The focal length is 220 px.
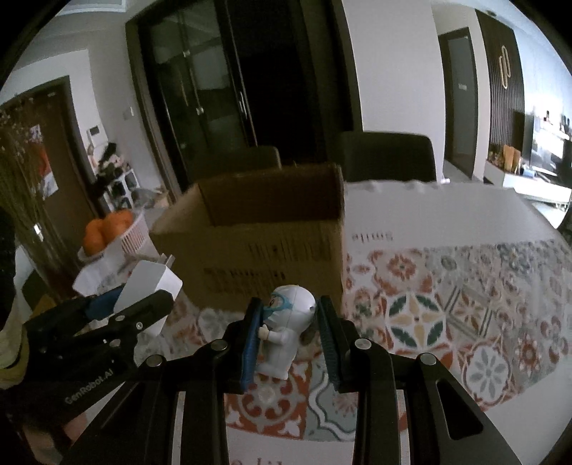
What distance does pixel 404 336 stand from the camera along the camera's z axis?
0.754 feet

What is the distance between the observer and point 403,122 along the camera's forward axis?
1091 millimetres

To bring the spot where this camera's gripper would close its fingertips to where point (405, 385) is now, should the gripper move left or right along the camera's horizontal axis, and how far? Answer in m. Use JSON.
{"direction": "right", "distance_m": 0.042}

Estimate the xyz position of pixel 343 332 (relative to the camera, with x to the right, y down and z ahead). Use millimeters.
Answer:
(22, 36, 86)

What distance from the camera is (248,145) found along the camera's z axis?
1.437m

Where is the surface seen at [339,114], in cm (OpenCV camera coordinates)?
(34.8, -91.5, 130.9)

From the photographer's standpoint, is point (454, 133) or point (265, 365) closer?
point (265, 365)

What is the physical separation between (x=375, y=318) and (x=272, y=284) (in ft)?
0.460

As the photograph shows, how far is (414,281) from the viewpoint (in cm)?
29.1

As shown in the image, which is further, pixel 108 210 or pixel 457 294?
pixel 108 210

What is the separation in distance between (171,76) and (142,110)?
0.342 m

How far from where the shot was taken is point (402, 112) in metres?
1.045

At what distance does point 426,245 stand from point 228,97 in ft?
4.948

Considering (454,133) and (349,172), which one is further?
(454,133)

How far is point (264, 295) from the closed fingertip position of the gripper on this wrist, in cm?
13.8

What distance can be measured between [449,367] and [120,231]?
0.683m

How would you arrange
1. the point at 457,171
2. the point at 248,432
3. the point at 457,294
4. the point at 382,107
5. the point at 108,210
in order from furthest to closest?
the point at 457,171
the point at 108,210
the point at 382,107
the point at 457,294
the point at 248,432

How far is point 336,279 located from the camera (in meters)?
0.222

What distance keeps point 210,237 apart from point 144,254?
39.5 cm

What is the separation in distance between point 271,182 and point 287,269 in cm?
15.3

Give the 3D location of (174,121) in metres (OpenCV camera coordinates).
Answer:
(-0.899, -0.979, 1.348)

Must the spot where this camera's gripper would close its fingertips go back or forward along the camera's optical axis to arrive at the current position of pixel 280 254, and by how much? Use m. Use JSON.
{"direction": "forward", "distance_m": 0.082}

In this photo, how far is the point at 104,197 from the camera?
143.1 centimetres

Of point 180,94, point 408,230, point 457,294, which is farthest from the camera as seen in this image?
point 180,94

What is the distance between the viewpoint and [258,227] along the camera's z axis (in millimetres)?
194

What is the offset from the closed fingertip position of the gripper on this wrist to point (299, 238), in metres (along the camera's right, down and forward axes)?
(0.007, -0.044, 0.066)

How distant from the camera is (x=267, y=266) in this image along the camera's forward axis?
22.6cm
